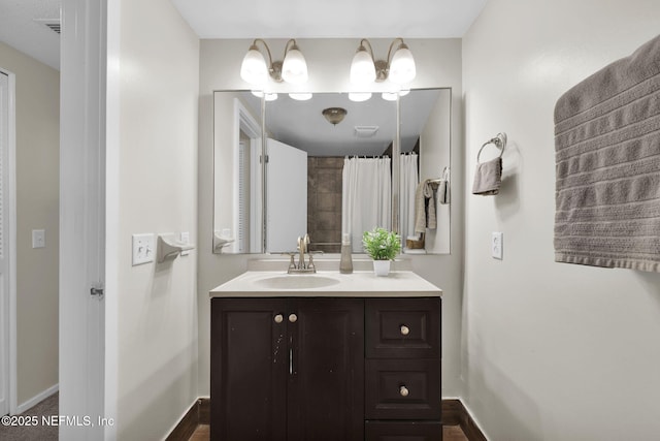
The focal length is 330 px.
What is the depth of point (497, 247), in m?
1.521
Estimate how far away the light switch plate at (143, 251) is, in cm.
140.4
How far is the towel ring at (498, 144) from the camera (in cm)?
148.0
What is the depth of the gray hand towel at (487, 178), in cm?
144.3
